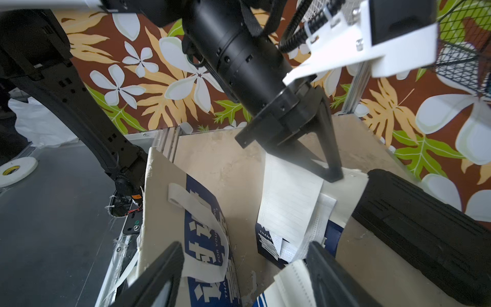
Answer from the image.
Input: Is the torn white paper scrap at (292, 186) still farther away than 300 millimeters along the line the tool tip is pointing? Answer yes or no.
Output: No.
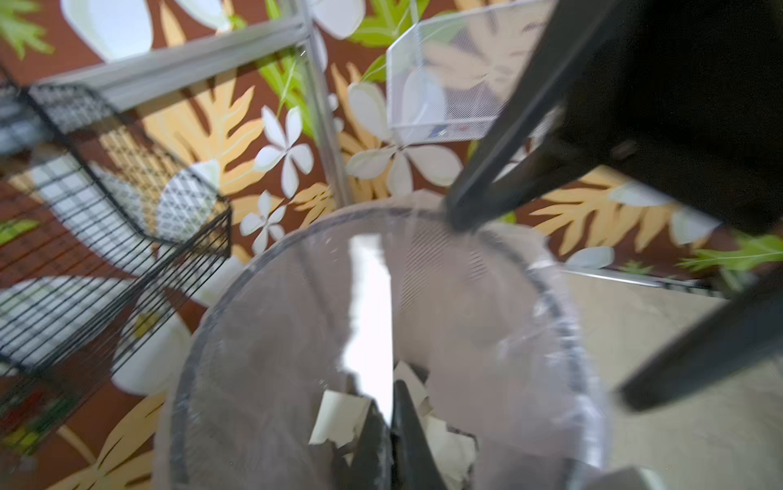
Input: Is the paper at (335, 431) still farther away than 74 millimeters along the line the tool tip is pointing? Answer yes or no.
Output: Yes.
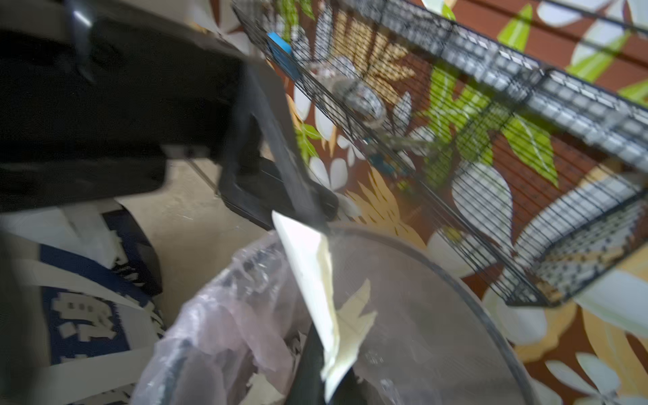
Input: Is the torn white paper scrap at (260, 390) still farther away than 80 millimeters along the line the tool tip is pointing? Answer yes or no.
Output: No.
